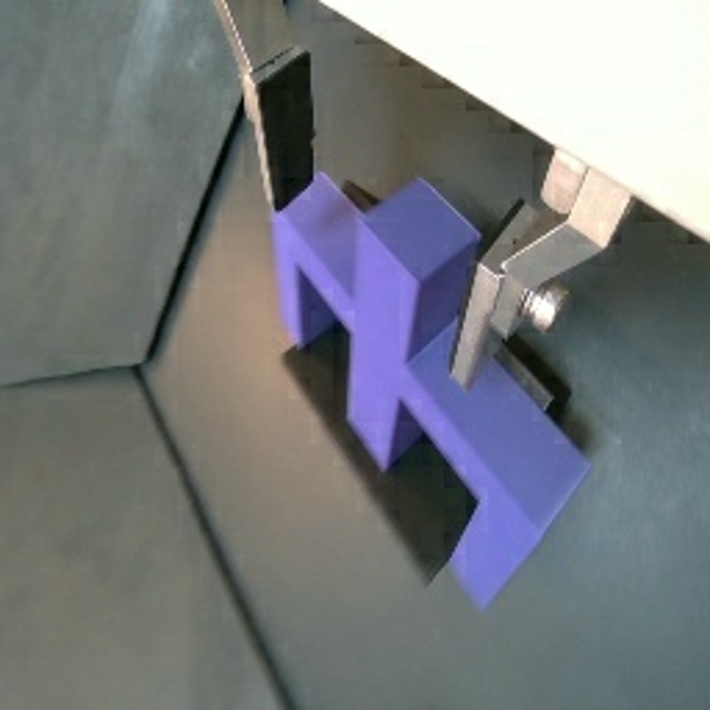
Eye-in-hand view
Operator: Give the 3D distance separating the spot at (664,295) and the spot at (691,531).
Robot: approx. 72 mm
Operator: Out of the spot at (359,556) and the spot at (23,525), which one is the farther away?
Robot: the spot at (23,525)
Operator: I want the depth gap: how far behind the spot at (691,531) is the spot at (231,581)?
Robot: approx. 153 mm
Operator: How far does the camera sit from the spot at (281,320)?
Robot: approx. 300 mm
